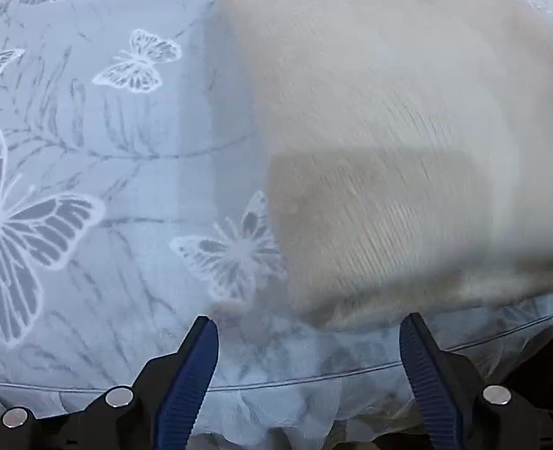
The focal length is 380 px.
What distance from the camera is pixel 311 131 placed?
0.18 m

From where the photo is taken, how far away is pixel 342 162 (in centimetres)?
17.0

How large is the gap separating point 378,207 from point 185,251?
0.374 feet

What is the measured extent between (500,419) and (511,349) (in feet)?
0.67

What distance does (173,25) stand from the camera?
29.6 cm

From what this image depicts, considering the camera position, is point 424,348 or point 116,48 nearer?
point 424,348

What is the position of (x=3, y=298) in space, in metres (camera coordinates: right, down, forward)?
(-0.173, 0.046, 0.193)

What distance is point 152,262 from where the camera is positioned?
21.2 centimetres

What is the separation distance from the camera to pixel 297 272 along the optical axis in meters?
0.16

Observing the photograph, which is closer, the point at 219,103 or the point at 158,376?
the point at 158,376

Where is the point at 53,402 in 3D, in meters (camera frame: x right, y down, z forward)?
(-0.141, 0.109, 0.191)

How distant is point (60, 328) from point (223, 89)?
0.20m

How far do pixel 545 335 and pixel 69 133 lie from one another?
378mm

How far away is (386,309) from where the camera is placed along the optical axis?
0.16m

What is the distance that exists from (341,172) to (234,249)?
0.08m

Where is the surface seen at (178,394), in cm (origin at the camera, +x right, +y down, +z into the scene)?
(-2.4, 4.0, 8.2)

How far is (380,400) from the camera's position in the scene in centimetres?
20.8

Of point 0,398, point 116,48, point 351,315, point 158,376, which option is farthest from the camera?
point 116,48

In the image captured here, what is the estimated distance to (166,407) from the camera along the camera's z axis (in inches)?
2.94

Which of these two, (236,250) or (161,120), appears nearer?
(236,250)

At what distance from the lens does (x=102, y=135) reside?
24.5cm

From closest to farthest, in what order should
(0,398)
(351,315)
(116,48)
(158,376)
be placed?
(158,376) → (351,315) → (0,398) → (116,48)

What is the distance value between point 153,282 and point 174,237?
29 millimetres
